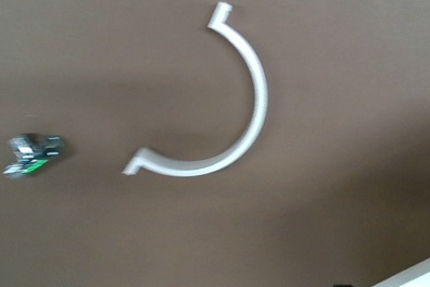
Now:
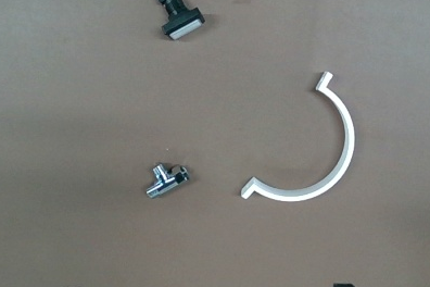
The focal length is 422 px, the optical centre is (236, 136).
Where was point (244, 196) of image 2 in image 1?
[131, 172]
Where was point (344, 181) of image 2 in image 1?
[259, 146]
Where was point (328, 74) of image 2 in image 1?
[224, 6]
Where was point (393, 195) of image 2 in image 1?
[324, 162]
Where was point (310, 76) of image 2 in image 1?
[202, 9]
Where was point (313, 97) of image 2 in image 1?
[208, 37]
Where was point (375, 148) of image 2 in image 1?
[296, 102]
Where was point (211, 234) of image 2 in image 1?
[97, 219]
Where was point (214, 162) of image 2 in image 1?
[90, 130]
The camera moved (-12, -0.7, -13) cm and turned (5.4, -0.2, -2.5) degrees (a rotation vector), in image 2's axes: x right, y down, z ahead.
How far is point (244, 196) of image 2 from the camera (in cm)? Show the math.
Same point in image 1: (131, 172)
Lens distortion: small
Without the rotation = (131, 172) rotated by (-5.4, 0.2, 2.5) degrees = (129, 208)
Parallax in x = 129 - 244 = -115 px
Pixels from centre = 129 - 236 = -107 px
Depth = (focal length * move right - pixels from centre * move ahead) / parallax = (422 * (-12) - (-107) * (-13)) / (-115) = (-5064 - 1391) / (-115) = -6455 / (-115) = 56.1 cm
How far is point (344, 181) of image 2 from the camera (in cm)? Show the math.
Same point in image 1: (259, 146)
Lens distortion: small
Without the rotation = (259, 146) rotated by (-5.4, 0.2, 2.5) degrees = (259, 187)
Parallax in x = 259 - 344 = -85 px
Pixels from centre = 259 - 236 = 23 px
Depth = (focal length * move right - pixels from centre * move ahead) / parallax = (422 * (-12) - 23 * (-13)) / (-85) = (-5064 - (-299)) / (-85) = -4765 / (-85) = 56.1 cm
